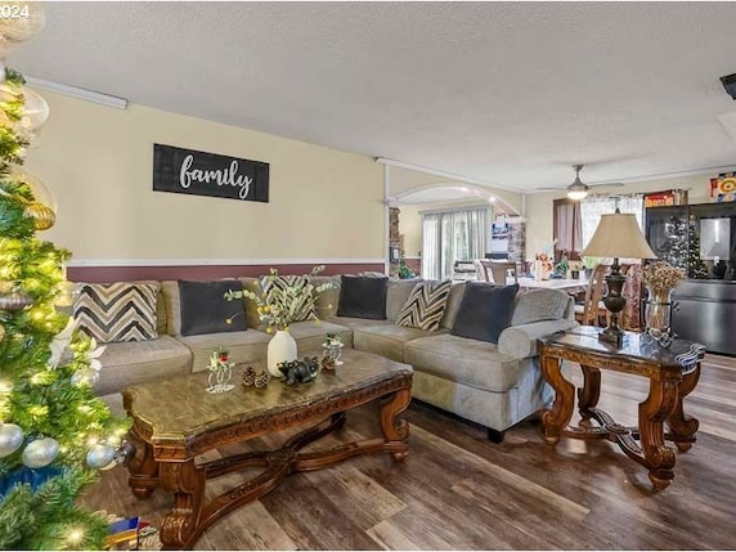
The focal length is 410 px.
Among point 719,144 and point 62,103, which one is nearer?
point 62,103

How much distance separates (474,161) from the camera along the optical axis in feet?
16.5

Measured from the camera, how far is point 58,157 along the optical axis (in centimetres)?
306

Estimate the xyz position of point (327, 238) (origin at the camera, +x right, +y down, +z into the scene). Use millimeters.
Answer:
(-453, -421, 4603)

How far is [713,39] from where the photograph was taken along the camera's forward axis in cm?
207

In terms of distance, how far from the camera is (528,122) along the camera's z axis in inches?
139

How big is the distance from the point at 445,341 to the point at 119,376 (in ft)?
6.88

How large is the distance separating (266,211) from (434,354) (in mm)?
2317

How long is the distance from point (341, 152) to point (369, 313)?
6.36ft

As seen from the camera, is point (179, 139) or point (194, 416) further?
point (179, 139)

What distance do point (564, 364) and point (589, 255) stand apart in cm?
83

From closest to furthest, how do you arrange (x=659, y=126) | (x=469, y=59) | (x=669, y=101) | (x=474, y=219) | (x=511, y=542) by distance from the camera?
(x=511, y=542) → (x=469, y=59) → (x=669, y=101) → (x=659, y=126) → (x=474, y=219)

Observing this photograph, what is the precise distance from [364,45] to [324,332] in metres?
2.12

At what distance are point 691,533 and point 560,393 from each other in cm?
88

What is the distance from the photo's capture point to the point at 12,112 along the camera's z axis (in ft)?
3.66

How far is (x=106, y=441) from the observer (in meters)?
1.12

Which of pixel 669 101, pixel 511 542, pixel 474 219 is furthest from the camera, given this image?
pixel 474 219

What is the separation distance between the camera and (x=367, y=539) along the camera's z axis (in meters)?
1.64

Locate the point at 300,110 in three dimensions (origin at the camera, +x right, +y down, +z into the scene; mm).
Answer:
(-547, -1352, 3332)

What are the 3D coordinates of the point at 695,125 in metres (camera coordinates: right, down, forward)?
(2.88, -1.32, 3.48)

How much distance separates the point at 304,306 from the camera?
3.70m

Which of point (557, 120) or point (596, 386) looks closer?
point (596, 386)

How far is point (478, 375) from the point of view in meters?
2.53
